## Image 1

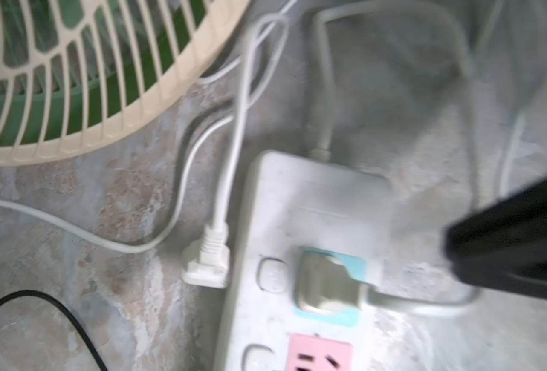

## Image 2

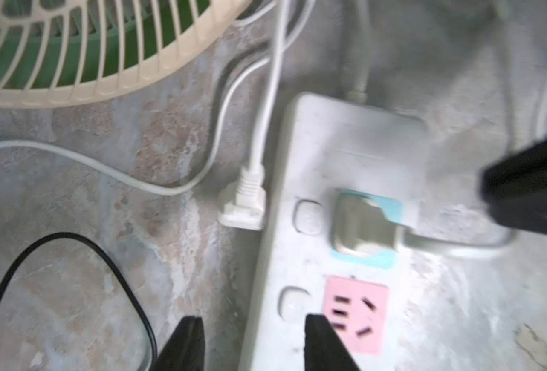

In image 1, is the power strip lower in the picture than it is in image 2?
yes

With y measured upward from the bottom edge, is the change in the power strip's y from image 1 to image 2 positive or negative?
positive

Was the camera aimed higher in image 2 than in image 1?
no

